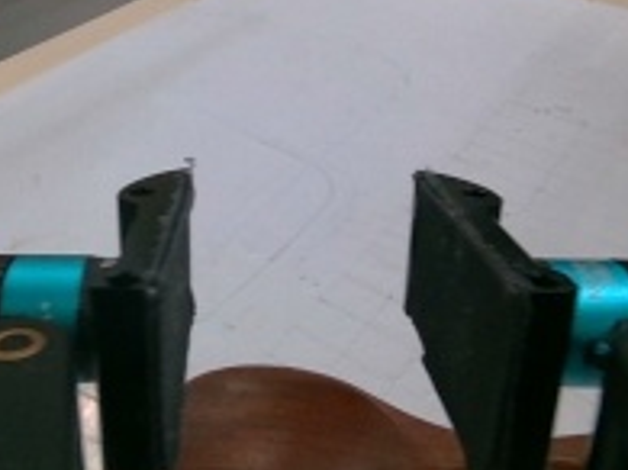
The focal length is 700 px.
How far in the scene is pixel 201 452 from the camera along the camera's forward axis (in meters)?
0.242

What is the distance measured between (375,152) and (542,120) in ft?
0.371

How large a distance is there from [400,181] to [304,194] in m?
0.054

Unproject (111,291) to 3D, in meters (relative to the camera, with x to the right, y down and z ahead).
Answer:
(-0.021, 0.006, 0.072)

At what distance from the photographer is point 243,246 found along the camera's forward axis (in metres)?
0.338

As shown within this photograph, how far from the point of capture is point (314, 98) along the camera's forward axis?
0.447 meters

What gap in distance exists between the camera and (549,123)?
1.444 feet

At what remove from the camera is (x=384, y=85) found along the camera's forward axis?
1.532 ft

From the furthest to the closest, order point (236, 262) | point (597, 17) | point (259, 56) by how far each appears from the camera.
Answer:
1. point (597, 17)
2. point (259, 56)
3. point (236, 262)

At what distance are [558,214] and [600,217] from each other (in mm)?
21

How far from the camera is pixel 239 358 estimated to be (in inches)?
11.30

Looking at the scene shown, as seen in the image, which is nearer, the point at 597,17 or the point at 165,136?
the point at 165,136

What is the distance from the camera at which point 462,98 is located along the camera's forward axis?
0.460 metres

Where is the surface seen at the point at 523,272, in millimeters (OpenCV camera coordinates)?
(22, 4, 78)

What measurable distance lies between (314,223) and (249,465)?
14.2 cm

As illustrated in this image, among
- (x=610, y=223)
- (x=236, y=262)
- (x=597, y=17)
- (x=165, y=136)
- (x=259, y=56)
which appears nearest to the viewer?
(x=236, y=262)

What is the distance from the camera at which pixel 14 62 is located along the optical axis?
46.8cm

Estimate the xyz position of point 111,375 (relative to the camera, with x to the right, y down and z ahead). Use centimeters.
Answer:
(-2.2, 1.5, 7.4)

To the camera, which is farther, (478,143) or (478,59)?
(478,59)

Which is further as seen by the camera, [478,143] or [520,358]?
[478,143]

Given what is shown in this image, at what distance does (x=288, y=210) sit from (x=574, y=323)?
286 millimetres

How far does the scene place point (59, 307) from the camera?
0.248ft
